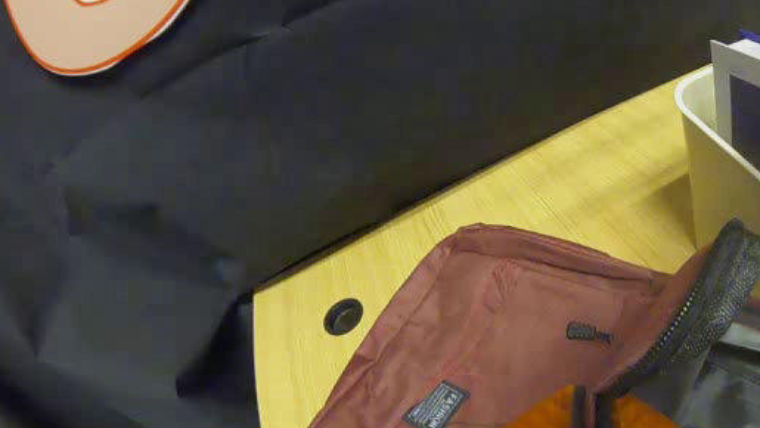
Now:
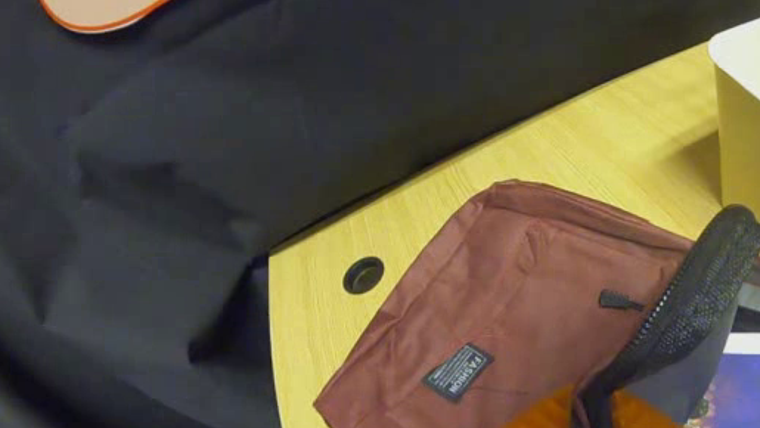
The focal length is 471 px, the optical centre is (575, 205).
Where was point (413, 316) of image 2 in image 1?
[389, 359]
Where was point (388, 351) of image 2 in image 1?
[367, 393]
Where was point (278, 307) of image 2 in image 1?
[262, 347]
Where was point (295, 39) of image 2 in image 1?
[267, 85]
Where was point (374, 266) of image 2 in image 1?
[353, 307]
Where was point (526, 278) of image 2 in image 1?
[495, 316]
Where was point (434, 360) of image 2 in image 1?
[412, 399]
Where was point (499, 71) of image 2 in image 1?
[472, 112]
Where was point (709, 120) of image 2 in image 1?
[682, 160]
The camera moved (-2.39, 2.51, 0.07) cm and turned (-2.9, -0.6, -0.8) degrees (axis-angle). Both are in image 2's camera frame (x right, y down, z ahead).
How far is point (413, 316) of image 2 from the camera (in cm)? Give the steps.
Same point in image 1: (389, 359)
Lens distortion: too large to triangulate
Estimated depth ≈ 34.4 cm
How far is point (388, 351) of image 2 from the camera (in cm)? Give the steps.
Same point in image 1: (367, 393)
Lens distortion: too large to triangulate
Estimated depth ≈ 32.2 cm
